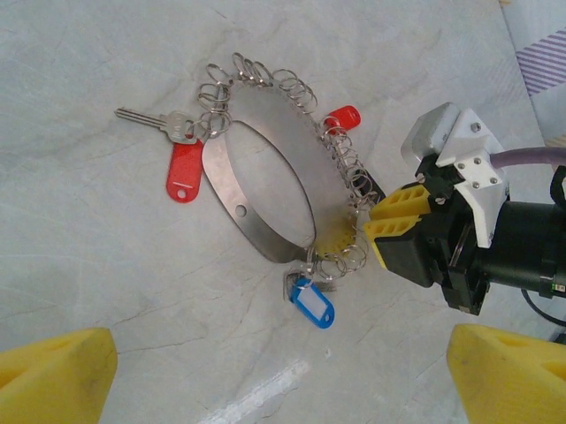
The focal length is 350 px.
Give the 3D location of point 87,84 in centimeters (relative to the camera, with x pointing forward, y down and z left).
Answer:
(21.3, -8.0, 11.8)

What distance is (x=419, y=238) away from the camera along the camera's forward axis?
0.773 ft

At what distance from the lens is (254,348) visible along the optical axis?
0.241 meters

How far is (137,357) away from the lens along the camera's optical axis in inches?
7.87

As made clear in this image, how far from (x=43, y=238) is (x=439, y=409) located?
14.35 inches

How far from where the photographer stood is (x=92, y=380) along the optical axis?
0.274ft

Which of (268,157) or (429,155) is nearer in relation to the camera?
(429,155)

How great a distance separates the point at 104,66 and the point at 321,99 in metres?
0.182

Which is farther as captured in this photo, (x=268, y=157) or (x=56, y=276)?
(x=268, y=157)

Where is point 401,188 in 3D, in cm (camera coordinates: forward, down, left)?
(28.9, -2.0, -10.3)

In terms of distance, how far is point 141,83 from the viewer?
0.232 m

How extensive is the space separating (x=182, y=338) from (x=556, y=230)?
9.09 inches

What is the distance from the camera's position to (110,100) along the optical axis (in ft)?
0.716

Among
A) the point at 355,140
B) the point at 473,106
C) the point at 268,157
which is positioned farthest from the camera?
the point at 473,106

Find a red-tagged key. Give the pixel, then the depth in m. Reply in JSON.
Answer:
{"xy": [183, 168], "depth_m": 0.234}

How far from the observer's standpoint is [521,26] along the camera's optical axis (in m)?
0.638

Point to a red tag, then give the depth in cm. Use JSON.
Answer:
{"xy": [342, 117], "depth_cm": 32.1}

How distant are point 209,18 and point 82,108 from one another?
4.96 inches

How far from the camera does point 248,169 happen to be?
0.869 feet

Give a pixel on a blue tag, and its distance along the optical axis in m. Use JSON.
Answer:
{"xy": [314, 305], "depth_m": 0.272}

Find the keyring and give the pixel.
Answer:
(265,190)
